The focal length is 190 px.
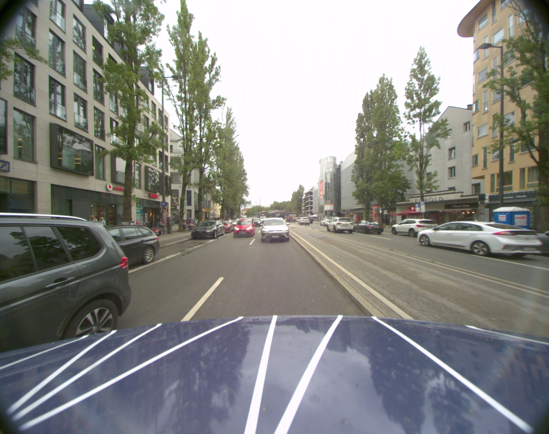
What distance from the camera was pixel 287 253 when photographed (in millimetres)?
8904

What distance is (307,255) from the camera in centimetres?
803

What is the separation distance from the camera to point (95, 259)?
7.92ft

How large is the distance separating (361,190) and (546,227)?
24.9 meters

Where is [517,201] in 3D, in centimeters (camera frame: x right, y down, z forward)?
(2303, -170, 1837)

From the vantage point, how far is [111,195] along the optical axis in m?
19.7

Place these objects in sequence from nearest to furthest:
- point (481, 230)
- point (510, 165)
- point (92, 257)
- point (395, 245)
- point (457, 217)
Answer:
1. point (92, 257)
2. point (481, 230)
3. point (395, 245)
4. point (510, 165)
5. point (457, 217)

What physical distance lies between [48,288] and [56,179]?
61.6ft

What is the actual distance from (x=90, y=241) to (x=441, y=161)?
4534 centimetres

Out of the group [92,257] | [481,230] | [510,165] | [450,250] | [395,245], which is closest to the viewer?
[92,257]

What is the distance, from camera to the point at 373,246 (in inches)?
430

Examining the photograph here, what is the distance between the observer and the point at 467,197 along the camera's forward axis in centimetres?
2756

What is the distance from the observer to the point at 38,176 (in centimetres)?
1294

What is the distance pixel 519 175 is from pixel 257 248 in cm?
2604

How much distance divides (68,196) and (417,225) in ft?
92.0

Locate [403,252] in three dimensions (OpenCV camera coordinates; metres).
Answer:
(6.09, 1.56, 9.19)

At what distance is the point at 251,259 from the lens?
779cm

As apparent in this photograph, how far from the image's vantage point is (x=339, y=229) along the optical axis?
1853 cm

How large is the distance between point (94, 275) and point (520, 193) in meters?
29.9

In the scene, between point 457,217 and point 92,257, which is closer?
point 92,257

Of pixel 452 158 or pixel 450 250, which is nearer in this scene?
pixel 450 250

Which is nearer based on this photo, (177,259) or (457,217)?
(177,259)

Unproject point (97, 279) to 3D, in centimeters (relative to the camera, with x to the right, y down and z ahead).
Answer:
(-213, 72, 231)
